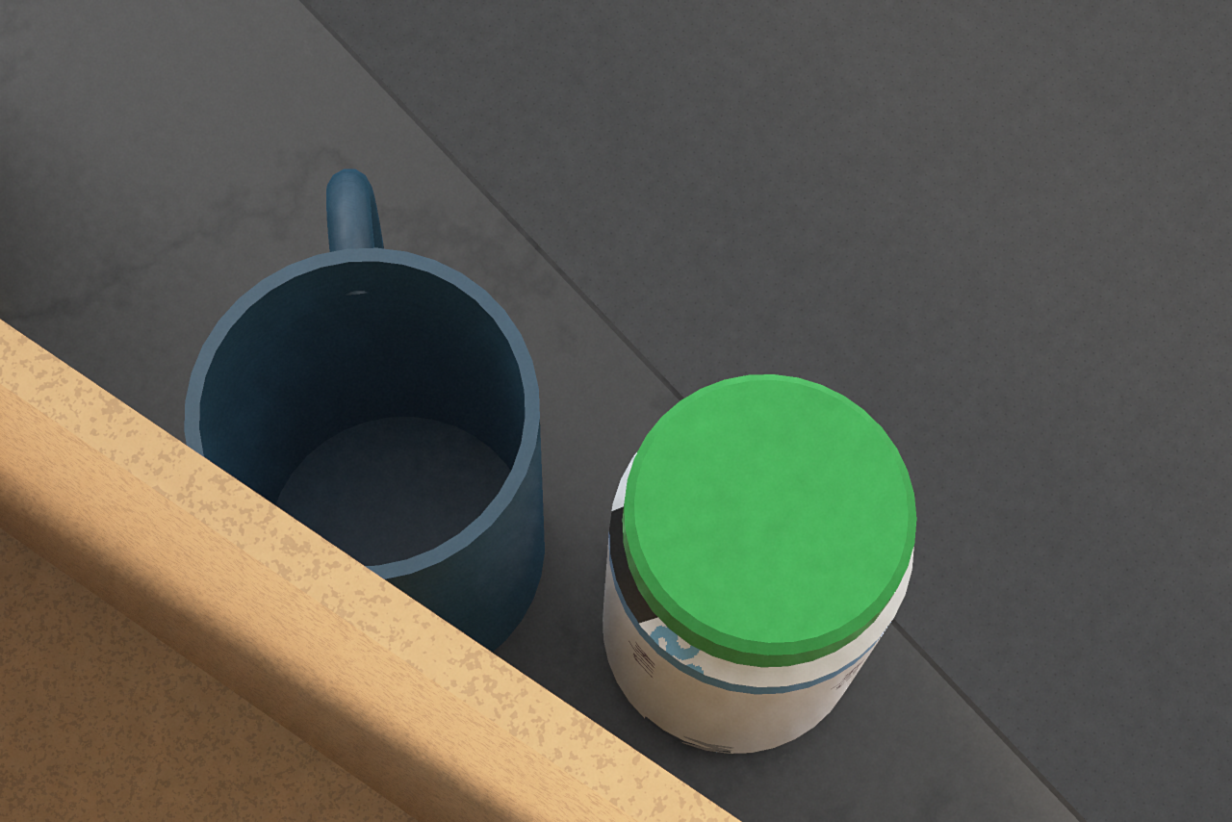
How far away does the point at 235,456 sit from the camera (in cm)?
43.4

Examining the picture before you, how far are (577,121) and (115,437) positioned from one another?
4.023 ft

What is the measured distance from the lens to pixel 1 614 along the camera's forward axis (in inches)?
18.77

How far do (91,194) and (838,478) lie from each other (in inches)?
9.32

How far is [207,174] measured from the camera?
522 mm

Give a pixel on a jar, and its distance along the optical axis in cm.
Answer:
(754,560), 38.2 cm

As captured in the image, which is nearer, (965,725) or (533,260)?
(965,725)

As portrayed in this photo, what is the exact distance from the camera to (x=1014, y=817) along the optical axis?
0.469 metres

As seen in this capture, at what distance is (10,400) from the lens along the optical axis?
0.276m

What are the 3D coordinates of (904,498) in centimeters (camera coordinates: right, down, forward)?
(5.7, 1.7, 38.7)

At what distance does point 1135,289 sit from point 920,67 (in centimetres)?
23.6

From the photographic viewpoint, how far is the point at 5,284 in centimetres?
51.0

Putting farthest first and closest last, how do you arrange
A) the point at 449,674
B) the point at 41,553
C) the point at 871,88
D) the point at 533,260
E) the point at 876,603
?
the point at 871,88 > the point at 533,260 > the point at 41,553 > the point at 876,603 > the point at 449,674

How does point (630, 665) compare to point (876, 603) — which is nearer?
point (876, 603)

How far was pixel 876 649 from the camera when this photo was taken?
0.482 m

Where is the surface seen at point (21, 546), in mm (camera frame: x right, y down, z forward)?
(-147, 34, 483)

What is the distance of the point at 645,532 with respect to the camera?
1.258ft

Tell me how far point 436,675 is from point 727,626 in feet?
0.430
